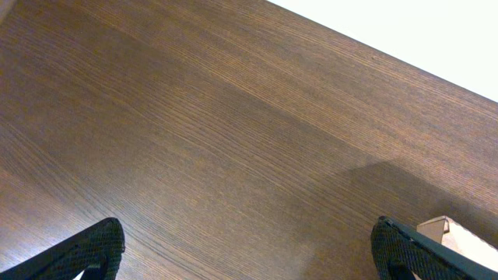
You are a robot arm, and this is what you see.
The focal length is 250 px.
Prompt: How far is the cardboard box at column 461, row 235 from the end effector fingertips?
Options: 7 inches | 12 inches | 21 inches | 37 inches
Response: 12 inches

